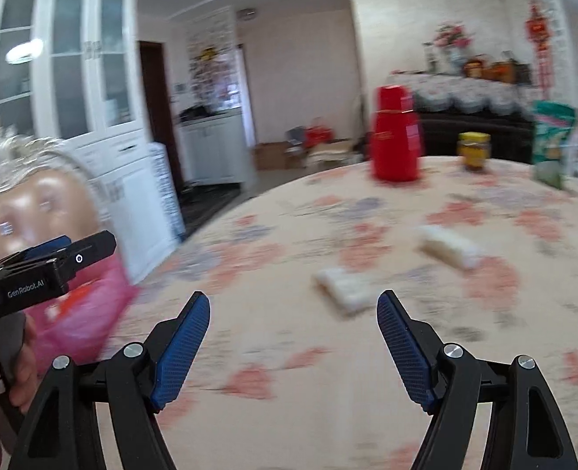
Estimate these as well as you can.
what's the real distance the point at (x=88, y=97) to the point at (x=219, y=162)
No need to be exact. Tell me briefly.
Best guess: 209 cm.
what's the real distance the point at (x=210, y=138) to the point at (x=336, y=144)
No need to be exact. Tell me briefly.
Best guess: 151 cm.
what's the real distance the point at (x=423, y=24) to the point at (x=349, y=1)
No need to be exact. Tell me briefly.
Best guess: 141 cm.
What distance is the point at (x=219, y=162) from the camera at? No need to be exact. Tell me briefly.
It's 321 cm away.
